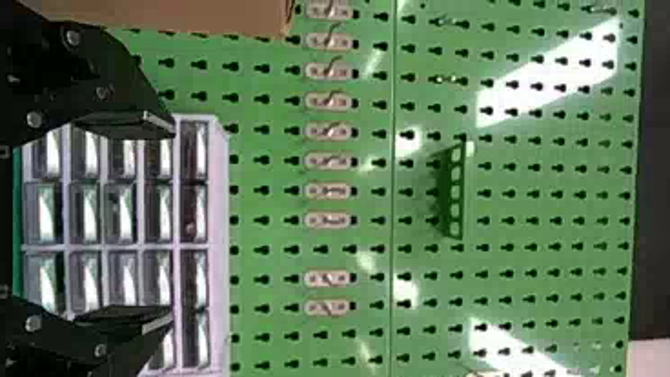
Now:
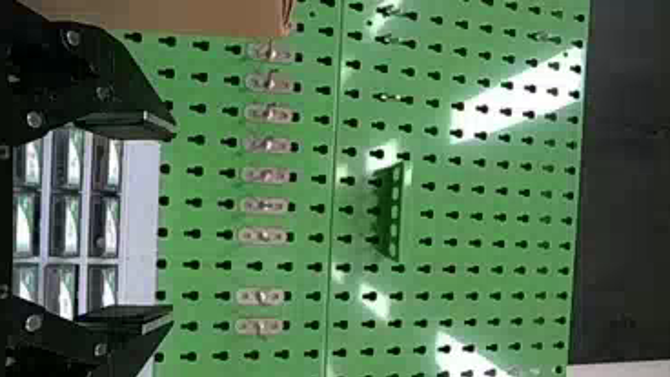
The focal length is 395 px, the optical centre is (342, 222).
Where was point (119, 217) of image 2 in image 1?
[207, 204]
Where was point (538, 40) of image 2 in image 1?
[592, 13]
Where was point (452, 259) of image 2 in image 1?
[509, 237]
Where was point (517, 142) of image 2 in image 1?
[573, 118]
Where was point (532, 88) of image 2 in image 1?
[587, 62]
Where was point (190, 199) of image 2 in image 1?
[258, 187]
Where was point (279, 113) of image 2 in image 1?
[339, 100]
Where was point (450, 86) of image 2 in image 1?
[504, 65]
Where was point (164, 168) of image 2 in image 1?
[233, 158]
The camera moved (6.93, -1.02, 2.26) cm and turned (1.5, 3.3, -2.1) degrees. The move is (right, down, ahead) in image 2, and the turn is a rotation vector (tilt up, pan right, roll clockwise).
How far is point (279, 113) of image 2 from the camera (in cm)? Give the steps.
In image 1: (339, 100)
Lens distortion: small
Corrected for the turn = (339, 100) rotated by (-1.5, -3.3, 2.1) degrees = (321, 111)
Parallax in x = 321 - 279 = 42 px
Pixels from centre = 321 - 342 = -21 px
Depth = (focal length × move right - pixels from centre × move ahead) / parallax = (395 × 6.93 - (-21) × 2.26) / 42 = (2737.35 - (-47.46)) / 42 = 2784.81 / 42 = 66.3 cm
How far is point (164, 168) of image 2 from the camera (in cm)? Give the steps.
In image 1: (233, 158)
Lens distortion: small
Corrected for the turn = (233, 158) rotated by (-1.5, -3.3, 2.1) degrees = (211, 163)
Parallax in x = 211 - 164 = 47 px
Pixels from centre = 211 - 342 = -131 px
Depth = (focal length × move right - pixels from centre × move ahead) / parallax = (395 × 6.93 - (-131) × 2.26) / 47 = (2737.35 - (-296.06)) / 47 = 3033.41 / 47 = 64.5 cm
